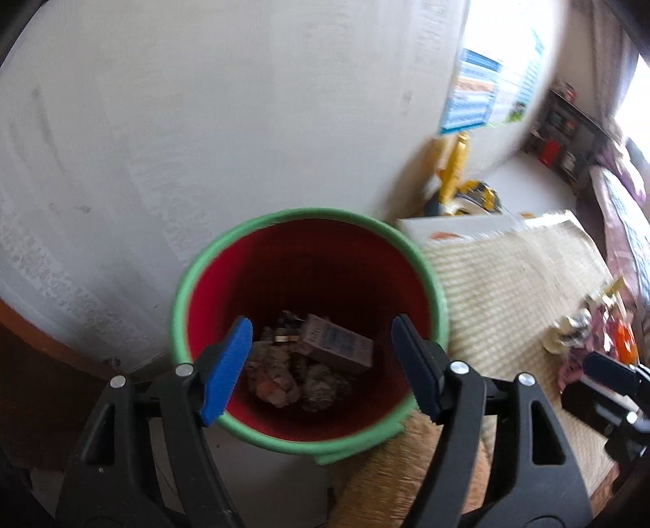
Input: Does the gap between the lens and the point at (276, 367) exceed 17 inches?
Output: nope
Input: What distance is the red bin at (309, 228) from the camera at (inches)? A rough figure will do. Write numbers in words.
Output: eleven inches
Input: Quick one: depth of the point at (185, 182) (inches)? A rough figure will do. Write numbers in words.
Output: twelve inches
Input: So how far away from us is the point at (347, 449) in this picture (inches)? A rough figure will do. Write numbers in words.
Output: six inches
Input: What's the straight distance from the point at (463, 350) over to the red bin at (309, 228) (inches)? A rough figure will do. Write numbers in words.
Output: nine inches
